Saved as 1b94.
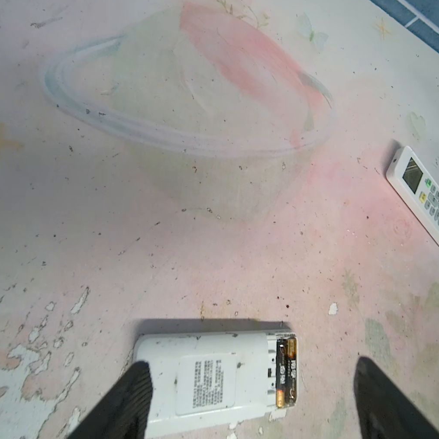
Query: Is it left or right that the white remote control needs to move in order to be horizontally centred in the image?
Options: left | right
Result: left
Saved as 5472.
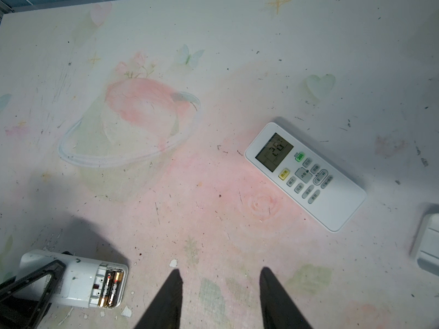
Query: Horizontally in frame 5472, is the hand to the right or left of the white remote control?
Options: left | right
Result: left
